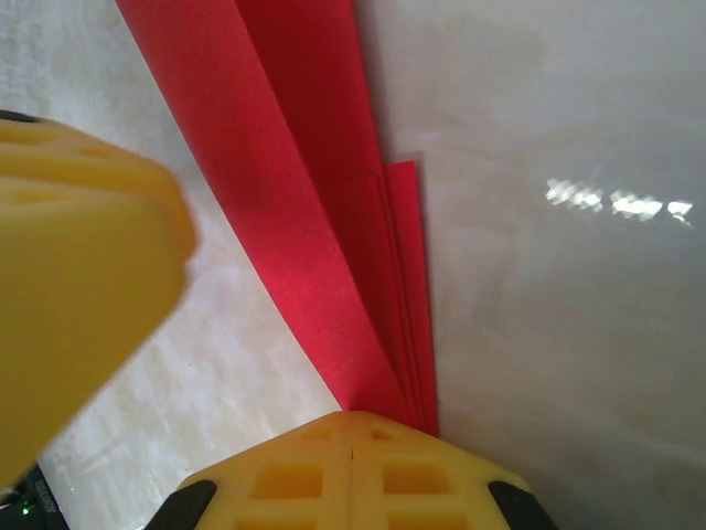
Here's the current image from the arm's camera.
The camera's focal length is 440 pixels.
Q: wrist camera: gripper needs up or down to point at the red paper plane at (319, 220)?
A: Up
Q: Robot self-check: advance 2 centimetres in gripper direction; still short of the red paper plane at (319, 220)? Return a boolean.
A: False
